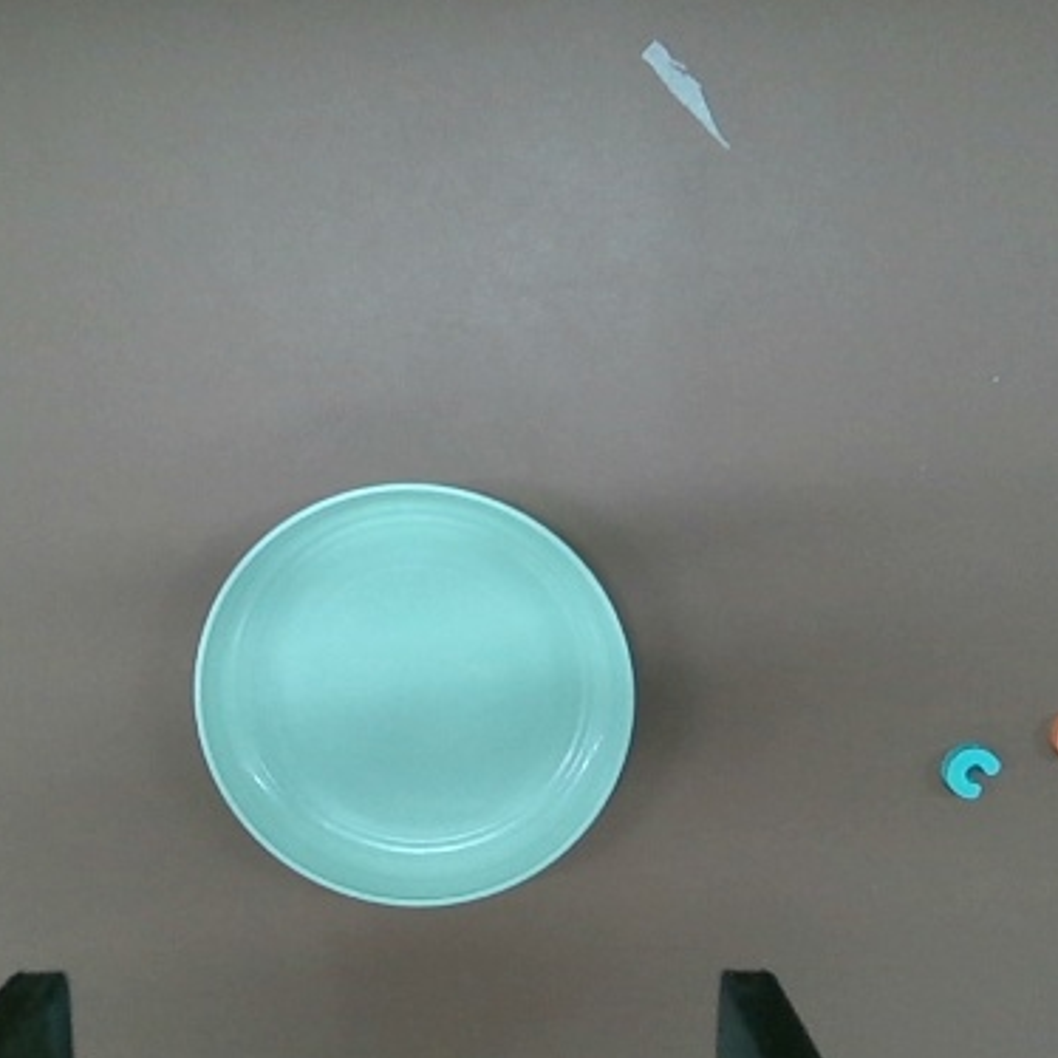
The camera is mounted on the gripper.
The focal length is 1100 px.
the green plate width estimate:
19.7 cm.
distance from camera to the green plate:
51.1 cm.
